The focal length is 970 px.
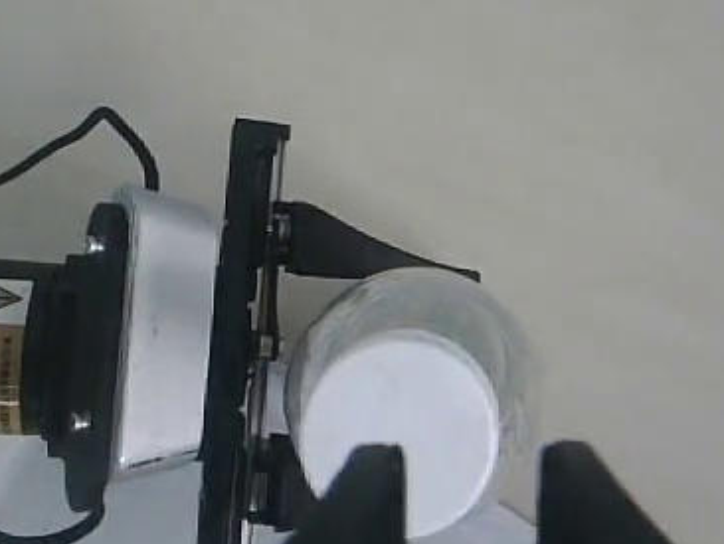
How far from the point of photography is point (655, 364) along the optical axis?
1.344ft

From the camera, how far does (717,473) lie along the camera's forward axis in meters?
0.397

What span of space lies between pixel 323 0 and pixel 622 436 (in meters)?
0.246

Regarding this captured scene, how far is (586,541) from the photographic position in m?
0.091

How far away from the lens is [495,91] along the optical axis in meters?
0.447

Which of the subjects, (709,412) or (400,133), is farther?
(400,133)

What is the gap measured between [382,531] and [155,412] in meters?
0.165

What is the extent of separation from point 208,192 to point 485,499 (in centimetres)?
29.7

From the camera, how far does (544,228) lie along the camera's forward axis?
43.0cm

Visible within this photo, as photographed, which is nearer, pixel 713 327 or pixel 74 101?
pixel 713 327

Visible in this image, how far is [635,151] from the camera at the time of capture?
1.414 ft

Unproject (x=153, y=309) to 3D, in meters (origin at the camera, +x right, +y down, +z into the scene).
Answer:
(-0.052, 0.009, 0.252)

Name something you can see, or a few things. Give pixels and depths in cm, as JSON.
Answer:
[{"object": "bottle cap", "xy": [400, 422], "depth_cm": 18.5}]

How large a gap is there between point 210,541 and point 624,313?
0.200m

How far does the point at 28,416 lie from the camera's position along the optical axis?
283mm

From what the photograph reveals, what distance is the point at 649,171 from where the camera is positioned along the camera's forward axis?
0.428m

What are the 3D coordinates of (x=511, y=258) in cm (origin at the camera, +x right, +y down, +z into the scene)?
(6.6, -0.6, 42.9)

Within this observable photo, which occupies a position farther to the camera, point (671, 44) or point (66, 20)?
point (66, 20)
